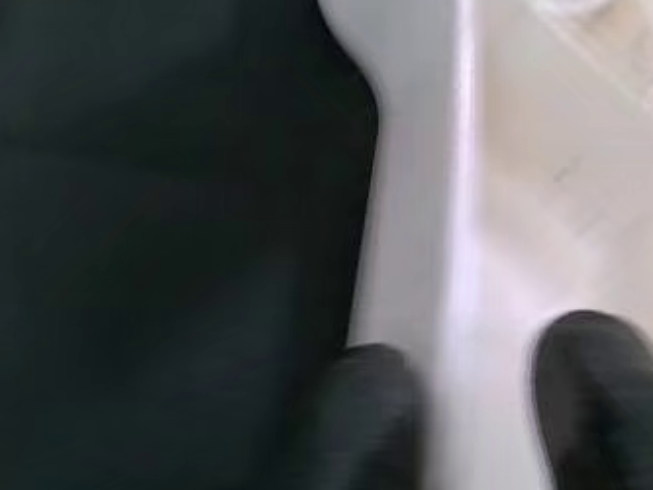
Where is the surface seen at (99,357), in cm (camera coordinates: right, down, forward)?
(-3.6, 1.8, 13.3)

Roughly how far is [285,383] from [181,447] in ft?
0.067

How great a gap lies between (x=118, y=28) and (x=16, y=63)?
0.069ft

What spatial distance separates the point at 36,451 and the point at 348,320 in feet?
0.183

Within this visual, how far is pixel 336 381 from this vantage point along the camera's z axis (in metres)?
0.090

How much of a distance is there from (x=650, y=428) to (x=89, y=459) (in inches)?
3.47

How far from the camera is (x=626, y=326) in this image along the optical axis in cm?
9.0

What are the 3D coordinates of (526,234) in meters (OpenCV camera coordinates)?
(0.044, -0.002, 0.172)

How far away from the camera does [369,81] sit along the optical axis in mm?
174

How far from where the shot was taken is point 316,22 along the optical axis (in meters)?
0.180

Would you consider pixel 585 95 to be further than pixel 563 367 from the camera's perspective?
Yes

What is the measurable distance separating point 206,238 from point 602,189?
9.2 cm

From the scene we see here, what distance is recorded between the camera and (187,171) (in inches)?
6.05

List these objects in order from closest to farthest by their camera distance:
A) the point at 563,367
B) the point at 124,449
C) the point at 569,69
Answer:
1. the point at 563,367
2. the point at 124,449
3. the point at 569,69

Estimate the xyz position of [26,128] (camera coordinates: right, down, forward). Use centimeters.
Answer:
(-5.3, -2.1, 14.9)

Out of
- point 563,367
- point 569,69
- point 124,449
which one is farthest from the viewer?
point 569,69

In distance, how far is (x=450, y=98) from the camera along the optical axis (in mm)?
144

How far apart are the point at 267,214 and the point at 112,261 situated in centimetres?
3.0

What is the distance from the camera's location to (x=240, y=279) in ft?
0.479

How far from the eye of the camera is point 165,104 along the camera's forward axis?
159mm

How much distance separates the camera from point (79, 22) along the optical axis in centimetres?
16.2

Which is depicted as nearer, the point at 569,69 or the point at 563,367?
the point at 563,367
